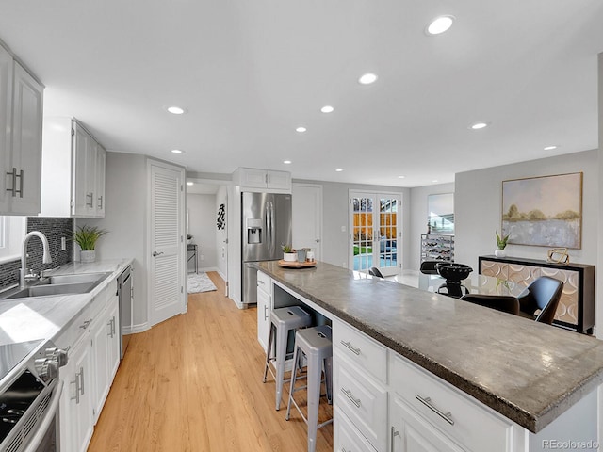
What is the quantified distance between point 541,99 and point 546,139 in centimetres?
140

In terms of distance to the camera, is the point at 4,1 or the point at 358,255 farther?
the point at 358,255

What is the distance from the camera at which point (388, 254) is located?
6941 millimetres

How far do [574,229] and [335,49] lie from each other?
423 cm

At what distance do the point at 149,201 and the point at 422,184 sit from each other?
563 cm

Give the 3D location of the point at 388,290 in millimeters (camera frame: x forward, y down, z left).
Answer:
(1647, 387, -523)

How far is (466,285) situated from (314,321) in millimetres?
1854

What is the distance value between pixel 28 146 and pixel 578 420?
2.68m

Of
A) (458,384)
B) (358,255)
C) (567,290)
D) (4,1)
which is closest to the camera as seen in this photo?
(458,384)

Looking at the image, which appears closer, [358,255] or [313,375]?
[313,375]

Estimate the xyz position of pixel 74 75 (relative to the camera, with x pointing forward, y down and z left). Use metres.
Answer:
(1.62, -0.89, 1.34)

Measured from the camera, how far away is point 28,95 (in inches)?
61.7

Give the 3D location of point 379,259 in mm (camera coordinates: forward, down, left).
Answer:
(6781, 826, -1920)

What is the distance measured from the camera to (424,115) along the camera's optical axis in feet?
7.38

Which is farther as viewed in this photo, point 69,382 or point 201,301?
point 201,301

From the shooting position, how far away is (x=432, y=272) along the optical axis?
3.65 metres

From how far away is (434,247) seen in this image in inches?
250

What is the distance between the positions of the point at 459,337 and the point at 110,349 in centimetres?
252

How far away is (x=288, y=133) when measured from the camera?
2.71 meters

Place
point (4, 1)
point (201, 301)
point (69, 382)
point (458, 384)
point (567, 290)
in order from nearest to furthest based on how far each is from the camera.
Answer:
point (458, 384) < point (4, 1) < point (69, 382) < point (567, 290) < point (201, 301)

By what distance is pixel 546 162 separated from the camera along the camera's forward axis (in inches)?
154

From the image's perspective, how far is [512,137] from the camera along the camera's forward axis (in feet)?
9.37

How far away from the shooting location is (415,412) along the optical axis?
0.92 metres
